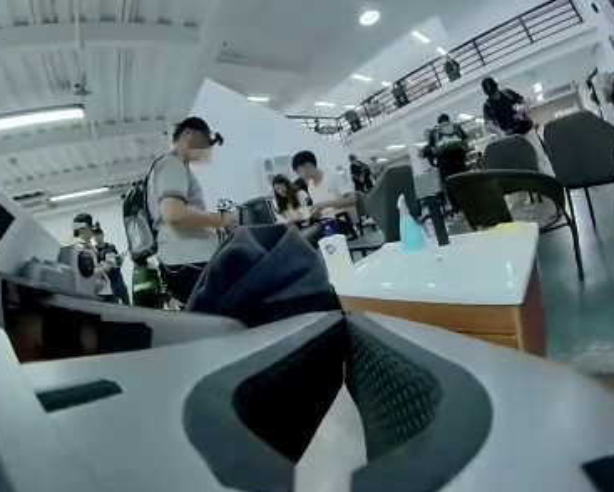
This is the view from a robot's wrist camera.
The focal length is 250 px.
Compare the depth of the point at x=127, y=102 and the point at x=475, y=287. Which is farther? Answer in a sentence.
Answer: Given the point at x=127, y=102 and the point at x=475, y=287, the farther one from the lens is the point at x=127, y=102.
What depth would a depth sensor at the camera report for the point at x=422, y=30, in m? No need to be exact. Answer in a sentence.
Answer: The picture puts the point at x=422, y=30 at a depth of 4.09 meters.
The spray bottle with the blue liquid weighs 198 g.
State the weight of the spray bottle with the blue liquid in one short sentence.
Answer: The spray bottle weighs 198 g.
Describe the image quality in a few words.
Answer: Slightly blurry, with wide-angle distortion
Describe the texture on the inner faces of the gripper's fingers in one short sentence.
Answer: The inner faces have a dark, bumpy grid-like texture.
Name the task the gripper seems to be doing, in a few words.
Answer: Handling a dark cloth near a sink
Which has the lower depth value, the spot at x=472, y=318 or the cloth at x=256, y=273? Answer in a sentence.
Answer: Of the spot at x=472, y=318 and the cloth at x=256, y=273, nearest the camera position is the cloth.
